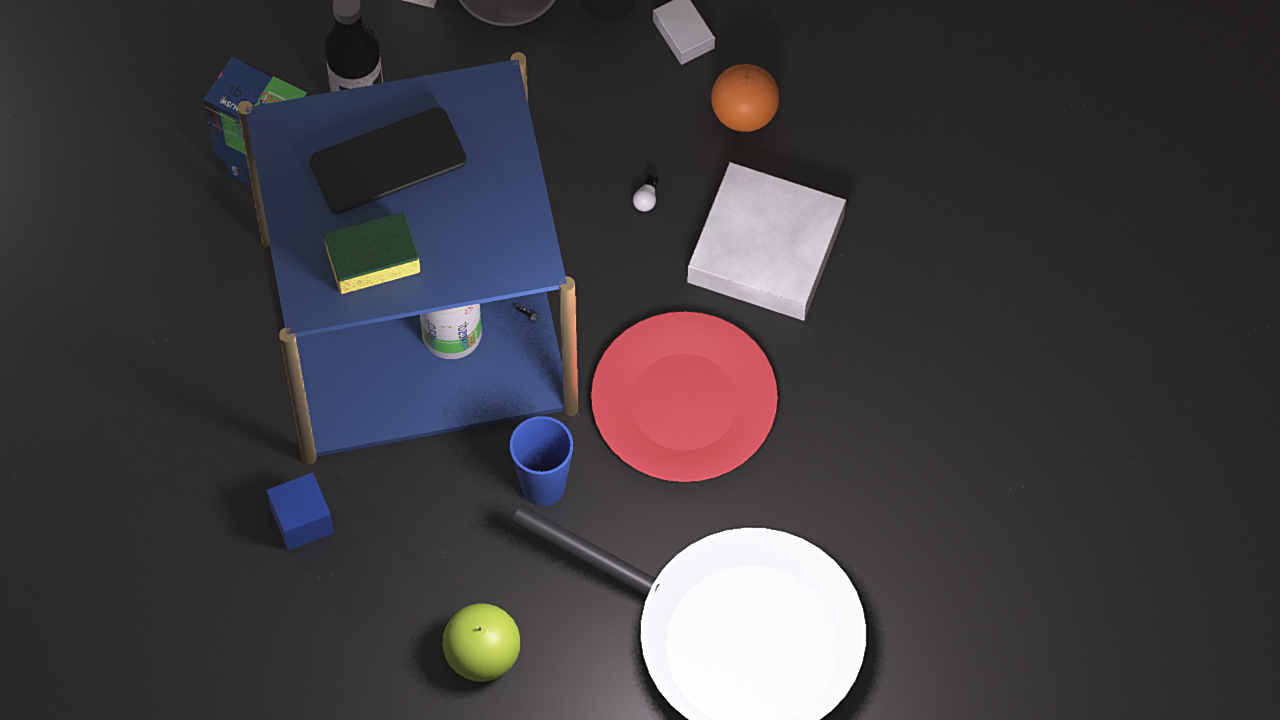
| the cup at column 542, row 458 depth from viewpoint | 15 ft |
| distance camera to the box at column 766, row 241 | 15 ft |
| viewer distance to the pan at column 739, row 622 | 15 ft |
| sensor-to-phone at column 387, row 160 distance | 14 ft |
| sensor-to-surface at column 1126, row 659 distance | 14 ft |
